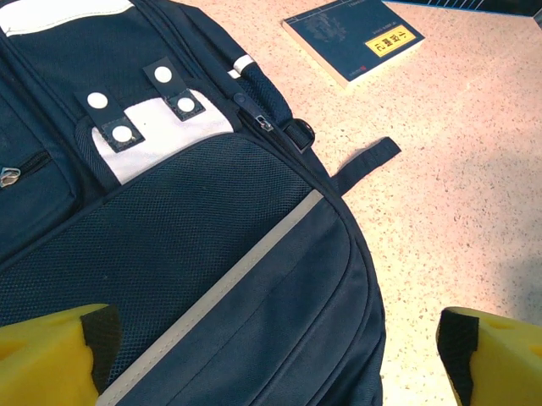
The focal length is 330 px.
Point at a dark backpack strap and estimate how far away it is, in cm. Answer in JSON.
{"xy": [364, 161], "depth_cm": 37.0}
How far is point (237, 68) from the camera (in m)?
0.33
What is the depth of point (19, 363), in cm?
6.1
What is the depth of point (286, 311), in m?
0.22
